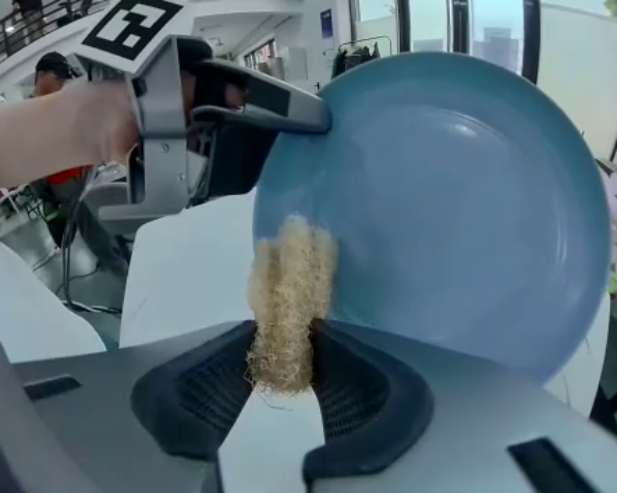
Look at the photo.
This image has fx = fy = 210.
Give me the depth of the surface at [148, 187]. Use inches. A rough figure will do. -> Roughly 4in from the viewpoint.
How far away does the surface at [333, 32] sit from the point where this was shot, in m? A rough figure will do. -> It's about 2.26m away.
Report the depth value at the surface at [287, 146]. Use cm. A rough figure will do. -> It's roughly 16cm from the lens.
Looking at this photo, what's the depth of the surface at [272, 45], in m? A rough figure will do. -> Roughly 3.64m.
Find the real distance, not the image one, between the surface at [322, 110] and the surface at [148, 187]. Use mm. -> ~134mm
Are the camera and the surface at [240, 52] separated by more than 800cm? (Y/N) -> N
